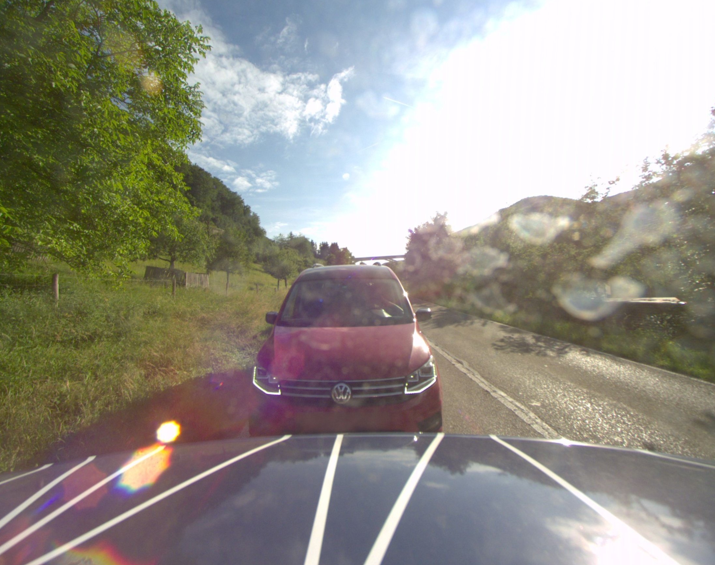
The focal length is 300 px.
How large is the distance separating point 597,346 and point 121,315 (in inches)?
420

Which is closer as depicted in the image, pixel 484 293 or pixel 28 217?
pixel 28 217

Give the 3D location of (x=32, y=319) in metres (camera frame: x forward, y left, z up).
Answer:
(5.08, 5.95, -0.68)

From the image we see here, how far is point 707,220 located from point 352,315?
6.29 meters

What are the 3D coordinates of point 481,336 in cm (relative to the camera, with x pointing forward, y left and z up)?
(860, -346, -154)

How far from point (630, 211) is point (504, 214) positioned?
626 inches

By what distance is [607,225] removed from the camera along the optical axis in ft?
57.0

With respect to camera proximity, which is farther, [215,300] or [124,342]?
[215,300]

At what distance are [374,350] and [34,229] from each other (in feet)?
25.5

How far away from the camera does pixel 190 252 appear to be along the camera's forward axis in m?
16.5

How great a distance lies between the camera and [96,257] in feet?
21.6

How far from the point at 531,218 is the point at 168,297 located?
2187cm

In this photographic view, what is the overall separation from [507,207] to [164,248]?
876 inches

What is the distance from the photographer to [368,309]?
164 inches

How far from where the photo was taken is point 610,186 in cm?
848

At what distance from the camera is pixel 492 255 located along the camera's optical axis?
16.7 meters

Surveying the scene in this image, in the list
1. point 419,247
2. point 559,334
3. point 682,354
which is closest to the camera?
point 682,354

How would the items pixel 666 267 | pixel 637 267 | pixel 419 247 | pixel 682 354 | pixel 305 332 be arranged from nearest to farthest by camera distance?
pixel 305 332
pixel 682 354
pixel 666 267
pixel 637 267
pixel 419 247

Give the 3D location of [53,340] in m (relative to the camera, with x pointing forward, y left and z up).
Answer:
(4.80, 5.22, -1.00)

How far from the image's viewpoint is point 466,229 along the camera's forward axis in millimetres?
32127

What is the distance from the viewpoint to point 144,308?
7.40m

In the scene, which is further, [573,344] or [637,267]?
[637,267]

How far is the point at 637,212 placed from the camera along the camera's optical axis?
8.63 m
